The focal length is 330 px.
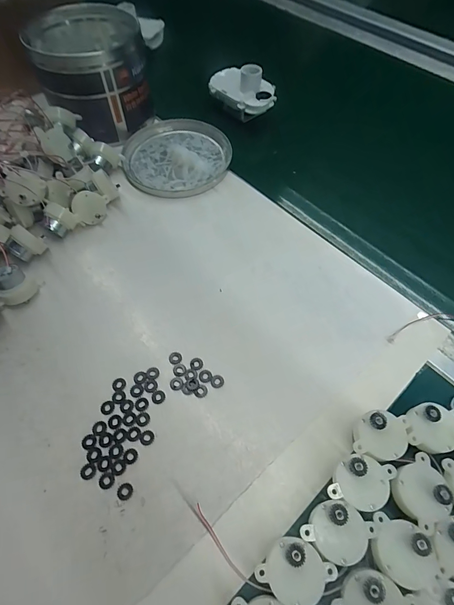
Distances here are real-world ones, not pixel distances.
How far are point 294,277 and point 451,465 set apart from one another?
185mm

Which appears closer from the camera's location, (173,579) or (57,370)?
(173,579)

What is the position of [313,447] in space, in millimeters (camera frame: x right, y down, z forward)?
(63, 106, 243)

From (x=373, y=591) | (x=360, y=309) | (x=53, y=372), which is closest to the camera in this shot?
(x=373, y=591)

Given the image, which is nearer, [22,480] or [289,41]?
[22,480]

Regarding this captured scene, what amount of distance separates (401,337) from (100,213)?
0.311 metres

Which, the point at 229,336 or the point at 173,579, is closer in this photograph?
the point at 173,579

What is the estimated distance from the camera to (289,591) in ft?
0.603

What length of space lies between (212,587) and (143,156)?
42.0cm

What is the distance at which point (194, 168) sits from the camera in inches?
15.51

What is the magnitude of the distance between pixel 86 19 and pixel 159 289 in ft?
1.181

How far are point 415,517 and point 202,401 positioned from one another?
0.155m

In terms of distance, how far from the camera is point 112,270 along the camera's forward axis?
0.330 m

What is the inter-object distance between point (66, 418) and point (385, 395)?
247 millimetres

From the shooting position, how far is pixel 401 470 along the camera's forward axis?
216mm

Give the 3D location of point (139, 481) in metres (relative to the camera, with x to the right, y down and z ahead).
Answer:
(-0.061, 0.125, 0.230)

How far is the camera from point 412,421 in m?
0.231

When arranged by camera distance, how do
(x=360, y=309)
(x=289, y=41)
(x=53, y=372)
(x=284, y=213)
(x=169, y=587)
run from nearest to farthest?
(x=169, y=587), (x=53, y=372), (x=360, y=309), (x=284, y=213), (x=289, y=41)

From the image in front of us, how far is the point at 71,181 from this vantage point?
0.343 metres

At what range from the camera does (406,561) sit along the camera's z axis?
190 mm

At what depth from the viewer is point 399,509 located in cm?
20.5

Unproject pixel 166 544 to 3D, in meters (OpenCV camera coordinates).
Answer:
(-0.039, 0.156, 0.212)

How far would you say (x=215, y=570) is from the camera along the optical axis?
0.206 metres
